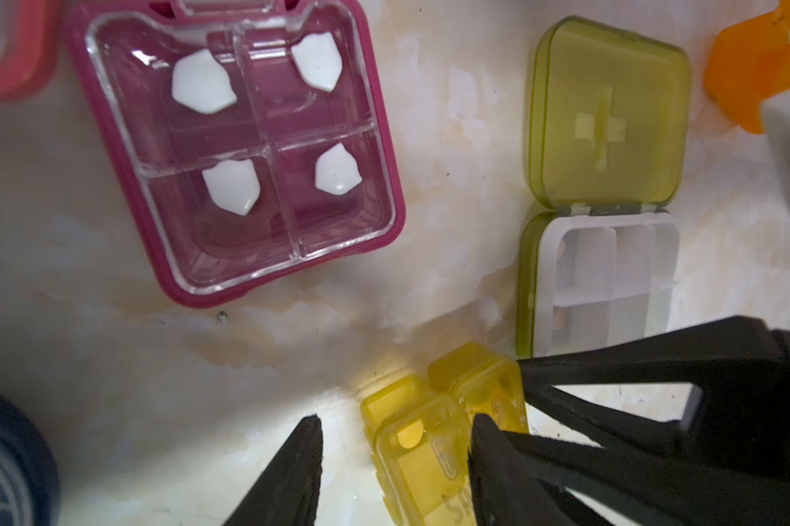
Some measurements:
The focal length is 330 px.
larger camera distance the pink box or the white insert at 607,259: white insert
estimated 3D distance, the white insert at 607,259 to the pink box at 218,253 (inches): 6.1
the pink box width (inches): 2.6
